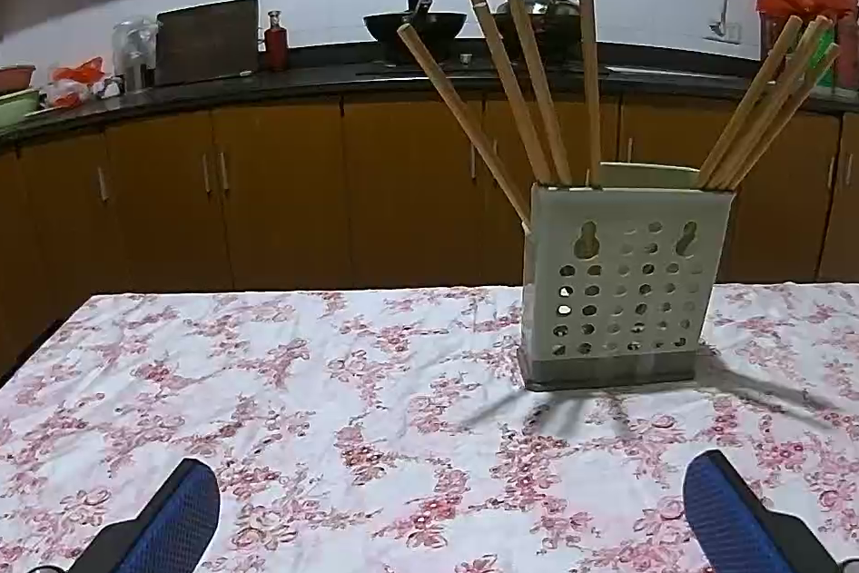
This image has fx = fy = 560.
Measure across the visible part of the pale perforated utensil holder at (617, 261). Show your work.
Actual size: about 15.4 cm
Edge pixels: (620, 384), (631, 165)
Apparent size = sqrt((631 - 620)^2 + (384 - 165)^2) = 219 px
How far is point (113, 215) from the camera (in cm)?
152.2
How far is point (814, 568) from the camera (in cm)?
6.8
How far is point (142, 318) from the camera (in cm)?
47.5
